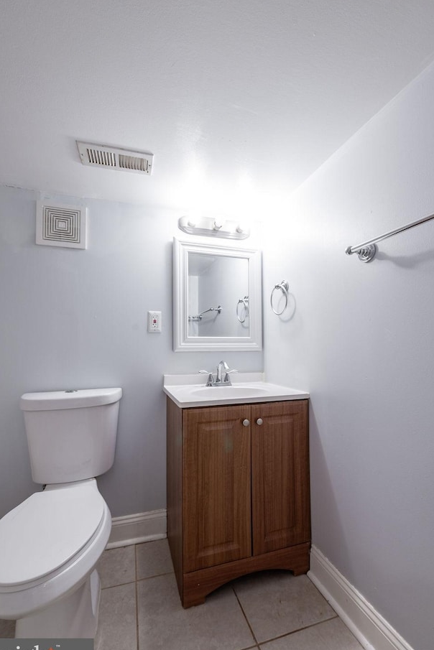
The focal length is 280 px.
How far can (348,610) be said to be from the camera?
1064mm

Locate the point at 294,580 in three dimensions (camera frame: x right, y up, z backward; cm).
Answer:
(36, -118, -127)

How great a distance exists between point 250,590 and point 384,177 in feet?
5.82

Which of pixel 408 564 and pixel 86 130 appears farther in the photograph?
pixel 86 130

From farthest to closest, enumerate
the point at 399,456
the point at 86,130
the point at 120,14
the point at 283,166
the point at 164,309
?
1. the point at 164,309
2. the point at 283,166
3. the point at 86,130
4. the point at 399,456
5. the point at 120,14

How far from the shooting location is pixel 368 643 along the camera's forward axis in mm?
968

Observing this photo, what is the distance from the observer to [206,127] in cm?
112

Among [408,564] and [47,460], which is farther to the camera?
[47,460]

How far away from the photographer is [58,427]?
1274 millimetres

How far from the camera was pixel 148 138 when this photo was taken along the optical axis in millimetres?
1169

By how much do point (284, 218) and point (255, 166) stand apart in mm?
400

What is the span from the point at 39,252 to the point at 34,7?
0.99m

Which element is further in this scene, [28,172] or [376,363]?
[28,172]

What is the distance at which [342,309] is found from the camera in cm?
119

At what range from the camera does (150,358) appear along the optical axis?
64.0 inches

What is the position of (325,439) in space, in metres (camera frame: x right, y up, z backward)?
(0.49, -0.52, -1.25)

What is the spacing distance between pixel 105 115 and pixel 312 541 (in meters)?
2.04

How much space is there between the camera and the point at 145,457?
1.59m

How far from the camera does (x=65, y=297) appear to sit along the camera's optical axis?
4.94ft

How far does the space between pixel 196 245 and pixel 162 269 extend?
10.1 inches

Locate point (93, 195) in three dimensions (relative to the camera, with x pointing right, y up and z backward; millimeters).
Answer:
(-698, 730, -1573)

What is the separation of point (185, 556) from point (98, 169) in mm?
1767

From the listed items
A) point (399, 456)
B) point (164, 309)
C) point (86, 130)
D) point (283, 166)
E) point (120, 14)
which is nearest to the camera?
point (120, 14)
